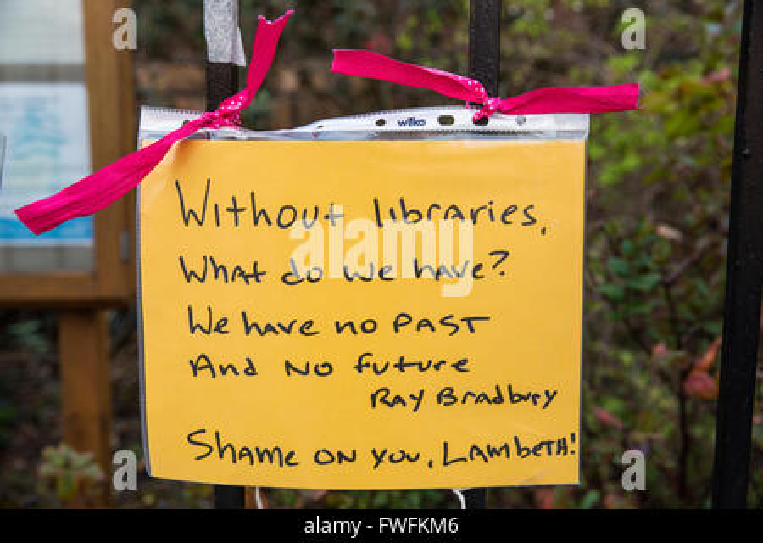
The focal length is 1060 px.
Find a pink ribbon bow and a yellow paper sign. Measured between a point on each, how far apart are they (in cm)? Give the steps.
Pink ribbon bow: pixel (477, 90), depth ≈ 70.5 cm
Yellow paper sign: pixel (363, 313), depth ≈ 71.7 cm
Offset in the image plane ≈ 16.6 cm
Depth offset = 71.7 - 70.5 = 1.2 cm
Straight-line distance = √(offset in the image plane² + depth offset²) = √(16.6² + 1.2²) = 16.6 cm
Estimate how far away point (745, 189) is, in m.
0.728
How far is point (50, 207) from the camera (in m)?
0.708
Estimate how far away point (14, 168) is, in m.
1.036
